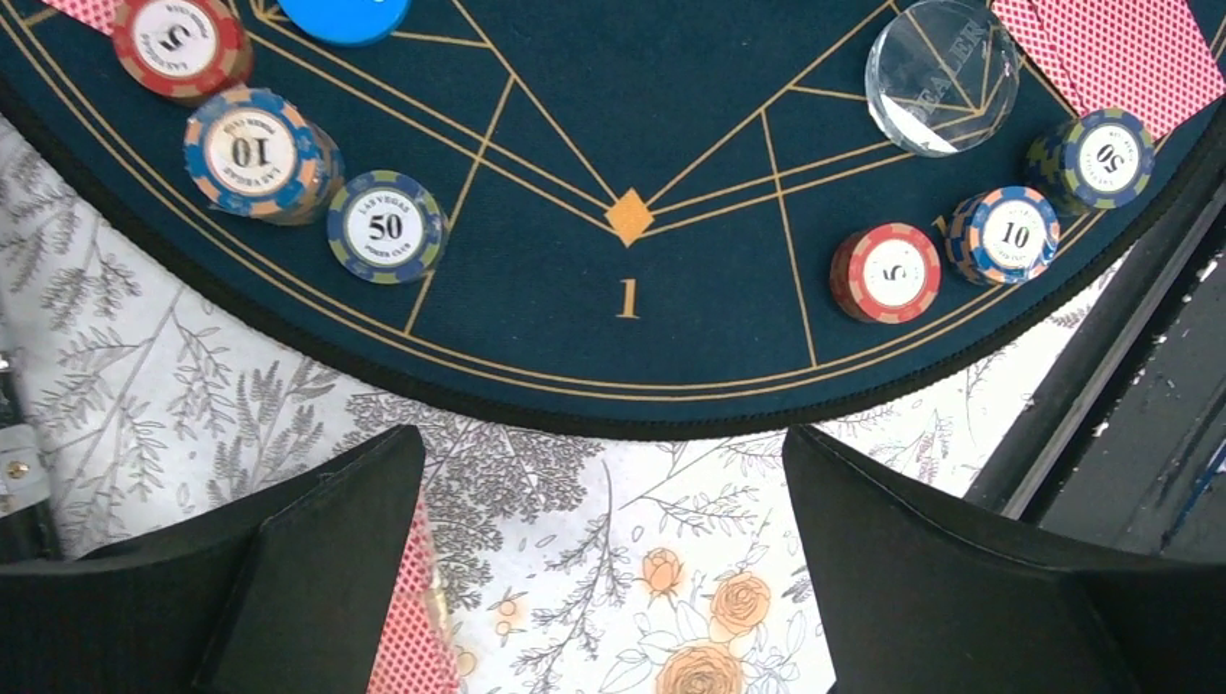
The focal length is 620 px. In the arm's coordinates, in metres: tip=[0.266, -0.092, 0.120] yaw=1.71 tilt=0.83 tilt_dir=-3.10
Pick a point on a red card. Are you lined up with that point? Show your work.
Red card: pixel (1134, 54)
Where the gripper would land if lowered vertically: (581, 387)
Offset right in the image ~ 0.242 m
Offset up in the image ~ 0.146 m
Image right, in the arm's axes = (cos(yaw), sin(yaw)) = (cos(1.71), sin(1.71)) = (-0.139, 0.990)
Image up, in the arm's axes = (-sin(yaw), cos(yaw)) = (-0.990, -0.139)
Move = offset right * image right + offset up * image up = 0.242 * (-0.139, 0.990) + 0.146 * (-0.990, -0.139) = (-0.178, 0.219) m
New position = tip + move = (0.266, -0.092) + (-0.178, 0.219) = (0.088, 0.127) m
Length of the move = sqrt((-0.178)**2 + 0.219**2) = 0.282 m
Lined up (within 0.02 m)? 0.282 >= 0.02, so no
